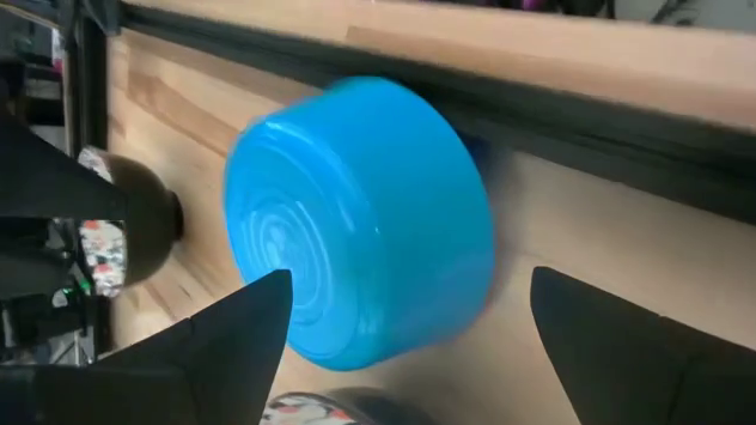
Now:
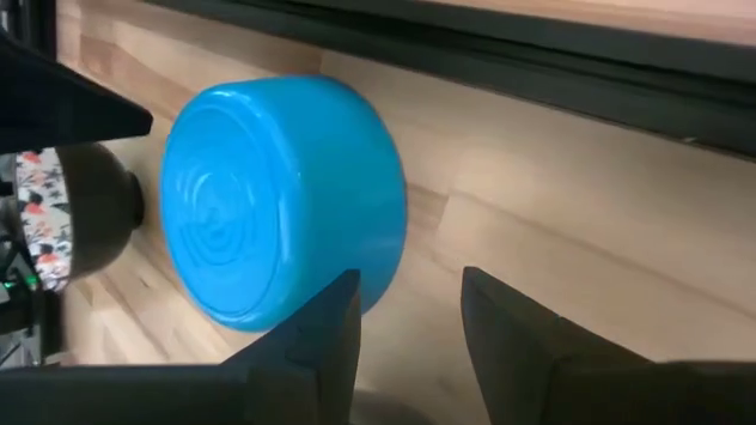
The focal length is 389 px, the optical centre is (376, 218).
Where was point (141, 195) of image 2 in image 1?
[181, 213]
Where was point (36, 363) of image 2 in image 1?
[89, 360]
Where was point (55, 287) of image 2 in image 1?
[110, 295]
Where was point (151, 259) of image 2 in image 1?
[191, 271]
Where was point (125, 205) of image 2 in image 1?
[168, 222]
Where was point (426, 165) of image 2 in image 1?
hidden
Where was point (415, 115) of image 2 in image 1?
hidden
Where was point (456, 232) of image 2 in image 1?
hidden
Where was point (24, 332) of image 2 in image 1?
[79, 332]
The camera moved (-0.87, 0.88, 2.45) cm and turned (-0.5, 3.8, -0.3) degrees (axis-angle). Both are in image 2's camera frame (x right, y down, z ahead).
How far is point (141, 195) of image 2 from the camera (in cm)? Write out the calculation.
In image 1: (181, 213)
Lens distortion: small
Without the rotation = (181, 213) rotated by (0.5, -3.8, 0.3) degrees = (148, 208)
Shift in y = 208 - 195 = 13 px
Pixels from centre = 208 - 218 = -10 px
Depth = (focal length * move down - pixels from centre * move ahead) / shift = (389 * 0.88 - (-10) * 2.45) / 13 = (342.32 - (-24.5)) / 13 = 366.82 / 13 = 28.2 cm
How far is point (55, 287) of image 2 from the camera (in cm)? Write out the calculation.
In image 1: (110, 295)
Lens distortion: small
Without the rotation = (110, 295) rotated by (0.5, -3.8, 0.3) degrees = (70, 294)
Shift in x = 70 - 55 = 15 px
Pixels from centre = 70 - 376 = -306 px
Depth = (focal length * move right - pixels from centre * move ahead) / shift = (389 * (-0.87) - (-306) * 2.45) / 15 = (-338.43 - (-749.7)) / 15 = 411.27 / 15 = 27.4 cm
